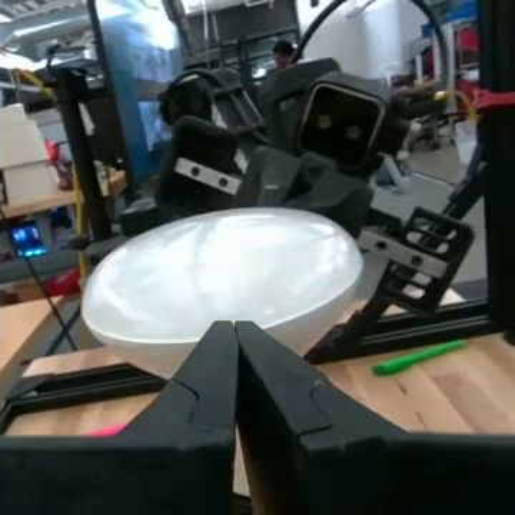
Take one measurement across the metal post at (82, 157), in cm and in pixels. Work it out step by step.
Physical size ≈ 37.1 cm
Opposite edges: (66, 69), (97, 239)
Apparent size = √((97 - 66)² + (239 - 69)²) = 173 px
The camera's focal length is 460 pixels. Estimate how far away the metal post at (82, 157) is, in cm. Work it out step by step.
Distance from the camera = focal length × physical size / apparent size = 460 × 37.1 / 173 = 98.6 cm
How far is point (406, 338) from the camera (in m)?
0.630
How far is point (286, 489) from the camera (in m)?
0.067
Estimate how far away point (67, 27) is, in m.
4.859
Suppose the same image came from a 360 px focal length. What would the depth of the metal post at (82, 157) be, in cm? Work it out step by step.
Distance from the camera = focal length × physical size / apparent size = 360 × 37.1 / 173 = 77.2 cm
